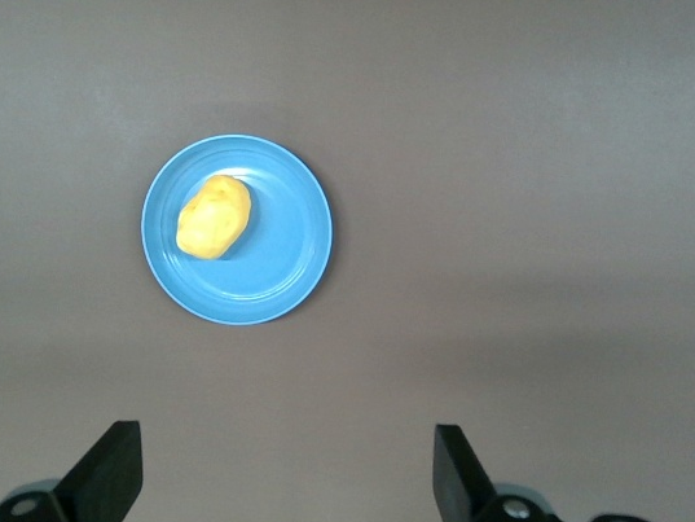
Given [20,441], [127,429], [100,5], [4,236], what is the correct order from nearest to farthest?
[127,429] < [100,5] < [4,236] < [20,441]

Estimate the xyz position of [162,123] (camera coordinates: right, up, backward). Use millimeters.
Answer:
(-196, 146, -519)

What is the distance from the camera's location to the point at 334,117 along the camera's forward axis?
20.54 inches

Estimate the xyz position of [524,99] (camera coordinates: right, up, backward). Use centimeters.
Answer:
(18.3, 16.8, -52.3)

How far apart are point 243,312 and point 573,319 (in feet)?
1.186

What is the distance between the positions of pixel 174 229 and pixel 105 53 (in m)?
0.197

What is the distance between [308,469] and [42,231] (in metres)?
0.404

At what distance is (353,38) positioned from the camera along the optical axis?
0.510 m

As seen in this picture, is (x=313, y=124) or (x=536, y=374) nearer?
(x=313, y=124)

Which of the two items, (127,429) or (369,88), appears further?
(369,88)

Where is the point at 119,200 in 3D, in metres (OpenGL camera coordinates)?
(-0.248, 0.066, -0.531)

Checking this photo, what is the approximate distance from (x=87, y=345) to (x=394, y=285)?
0.353 m

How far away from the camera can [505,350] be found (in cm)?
56.4

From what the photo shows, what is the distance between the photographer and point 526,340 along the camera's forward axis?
563 millimetres

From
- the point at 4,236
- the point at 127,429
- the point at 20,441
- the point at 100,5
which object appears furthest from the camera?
the point at 20,441

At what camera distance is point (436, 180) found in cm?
53.4

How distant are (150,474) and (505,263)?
1.558ft

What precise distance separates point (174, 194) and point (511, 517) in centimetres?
48.6

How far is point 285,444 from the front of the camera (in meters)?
0.578

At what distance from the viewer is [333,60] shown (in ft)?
1.682

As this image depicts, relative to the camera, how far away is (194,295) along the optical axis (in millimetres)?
536

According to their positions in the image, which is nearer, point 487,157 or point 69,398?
point 487,157

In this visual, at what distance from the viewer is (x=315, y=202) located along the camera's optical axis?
0.520m
